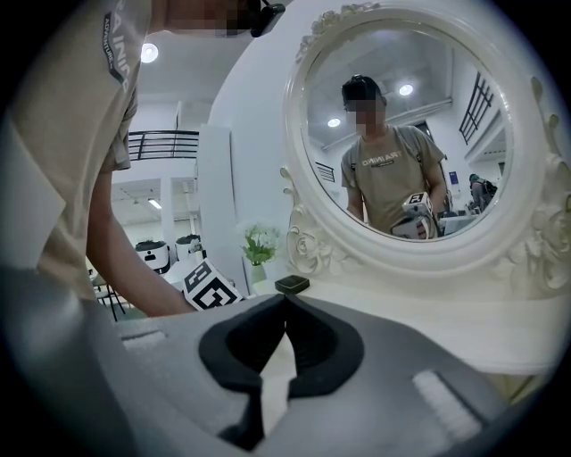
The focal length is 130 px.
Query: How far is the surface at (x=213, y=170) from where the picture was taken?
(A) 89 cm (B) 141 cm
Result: A
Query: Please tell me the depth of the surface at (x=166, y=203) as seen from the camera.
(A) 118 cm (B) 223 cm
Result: B
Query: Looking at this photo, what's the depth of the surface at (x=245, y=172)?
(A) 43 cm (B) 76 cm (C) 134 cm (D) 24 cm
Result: B
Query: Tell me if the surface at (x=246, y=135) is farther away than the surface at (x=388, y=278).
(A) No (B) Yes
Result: B
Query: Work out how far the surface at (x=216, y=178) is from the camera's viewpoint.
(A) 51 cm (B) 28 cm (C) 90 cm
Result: C
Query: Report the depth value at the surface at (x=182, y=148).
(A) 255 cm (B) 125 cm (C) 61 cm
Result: A
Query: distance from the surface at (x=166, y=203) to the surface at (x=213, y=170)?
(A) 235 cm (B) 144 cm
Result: A
